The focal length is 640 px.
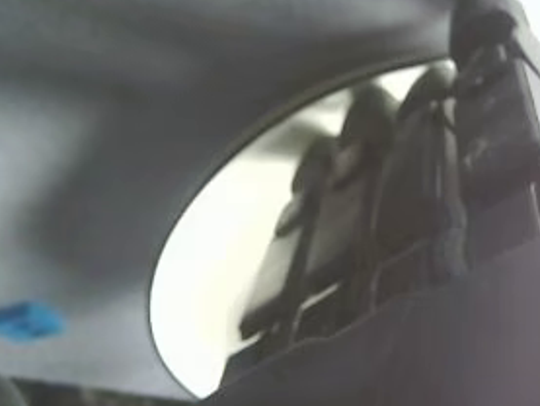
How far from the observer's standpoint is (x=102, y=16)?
5.53 inches

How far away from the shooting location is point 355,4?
6.17 inches

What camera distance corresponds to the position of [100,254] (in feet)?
0.869

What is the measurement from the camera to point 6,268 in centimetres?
25.7

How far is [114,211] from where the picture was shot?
230 mm

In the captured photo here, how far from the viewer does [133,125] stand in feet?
0.597

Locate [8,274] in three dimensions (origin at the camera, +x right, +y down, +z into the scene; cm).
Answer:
(-10.8, 3.0, 26.5)

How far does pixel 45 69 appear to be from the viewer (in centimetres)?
15.2

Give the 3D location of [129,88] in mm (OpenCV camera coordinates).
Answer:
(-36, -29, 166)

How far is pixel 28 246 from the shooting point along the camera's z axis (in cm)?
24.2

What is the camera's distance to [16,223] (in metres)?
0.223
